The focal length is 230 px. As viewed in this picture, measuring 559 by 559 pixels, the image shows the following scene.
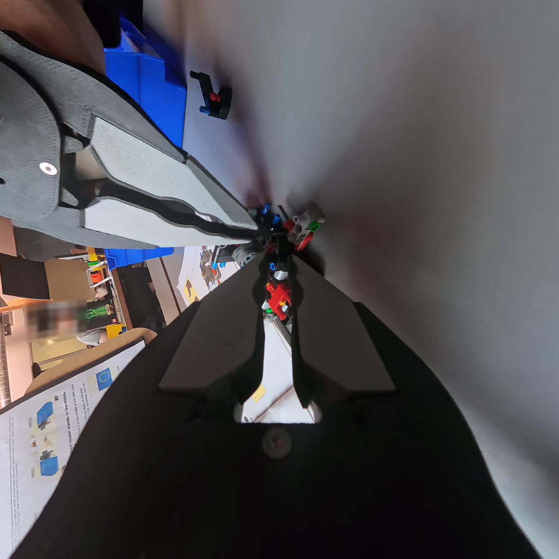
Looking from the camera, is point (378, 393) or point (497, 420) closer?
point (378, 393)

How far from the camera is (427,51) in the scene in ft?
0.310

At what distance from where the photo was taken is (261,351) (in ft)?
0.253

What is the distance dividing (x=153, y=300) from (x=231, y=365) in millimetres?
2547

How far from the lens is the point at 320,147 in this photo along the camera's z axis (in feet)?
0.465

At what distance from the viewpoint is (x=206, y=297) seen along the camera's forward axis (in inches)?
3.82

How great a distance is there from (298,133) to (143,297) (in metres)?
2.406

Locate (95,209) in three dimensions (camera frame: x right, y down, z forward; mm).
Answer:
(-103, -39, 132)

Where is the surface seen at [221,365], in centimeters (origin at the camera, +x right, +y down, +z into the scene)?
(-1.7, 2.6, 7.0)

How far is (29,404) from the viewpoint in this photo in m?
0.390

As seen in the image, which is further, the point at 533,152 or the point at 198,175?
the point at 198,175

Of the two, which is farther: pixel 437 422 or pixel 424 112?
pixel 424 112

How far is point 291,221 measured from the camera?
0.160 metres

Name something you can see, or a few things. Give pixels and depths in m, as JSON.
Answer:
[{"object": "small black curved sub-assembly", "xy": [216, 96], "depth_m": 0.203}, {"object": "blue bin", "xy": [151, 75], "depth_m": 0.241}, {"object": "printed sheet", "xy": [45, 438], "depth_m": 0.368}, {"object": "model", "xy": [299, 226], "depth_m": 0.150}]

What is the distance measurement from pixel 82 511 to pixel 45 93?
146mm

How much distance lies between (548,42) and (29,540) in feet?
0.575

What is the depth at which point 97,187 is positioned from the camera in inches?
5.57

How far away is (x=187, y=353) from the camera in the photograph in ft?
0.242
